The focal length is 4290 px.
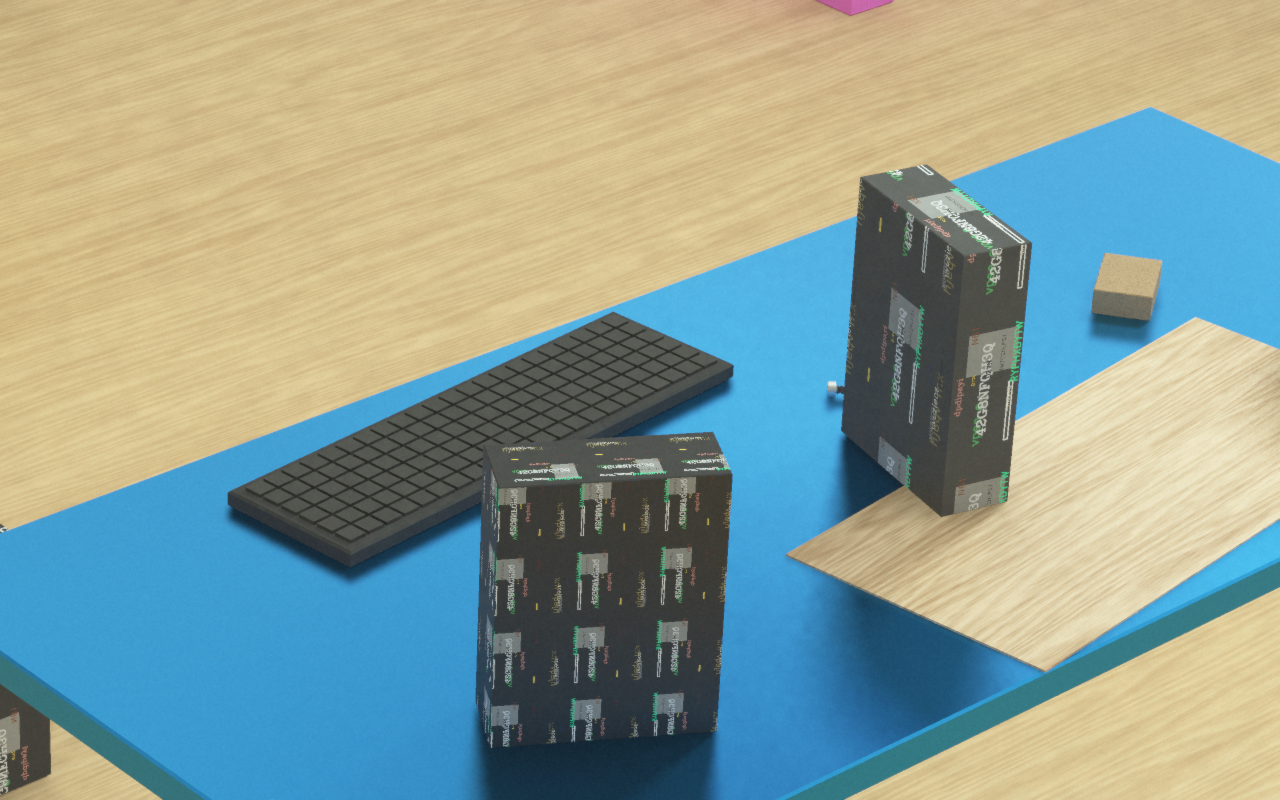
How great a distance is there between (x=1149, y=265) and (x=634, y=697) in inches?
33.50

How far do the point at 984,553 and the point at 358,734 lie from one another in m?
0.531

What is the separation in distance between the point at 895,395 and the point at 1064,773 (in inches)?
51.32

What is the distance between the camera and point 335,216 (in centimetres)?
560.4

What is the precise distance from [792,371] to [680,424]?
0.438ft

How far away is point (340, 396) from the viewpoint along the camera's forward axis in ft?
16.942

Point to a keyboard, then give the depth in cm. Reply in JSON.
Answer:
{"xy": [451, 427], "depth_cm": 331.2}

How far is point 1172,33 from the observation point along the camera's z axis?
20.579 feet

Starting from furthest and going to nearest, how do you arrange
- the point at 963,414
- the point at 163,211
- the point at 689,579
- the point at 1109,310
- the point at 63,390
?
the point at 163,211 → the point at 63,390 → the point at 1109,310 → the point at 963,414 → the point at 689,579

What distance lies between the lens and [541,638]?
2.909 meters

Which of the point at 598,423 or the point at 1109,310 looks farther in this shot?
the point at 1109,310

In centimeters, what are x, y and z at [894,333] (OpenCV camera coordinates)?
(19.3, -5.1, 326.1)

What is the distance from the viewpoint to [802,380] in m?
3.444

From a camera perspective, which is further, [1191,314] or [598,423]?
[1191,314]

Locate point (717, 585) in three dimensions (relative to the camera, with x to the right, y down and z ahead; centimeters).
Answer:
(5.3, 12.6, 291.7)

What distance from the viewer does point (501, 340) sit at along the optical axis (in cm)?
531.3

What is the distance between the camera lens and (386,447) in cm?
327.9

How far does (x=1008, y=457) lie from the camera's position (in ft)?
10.688
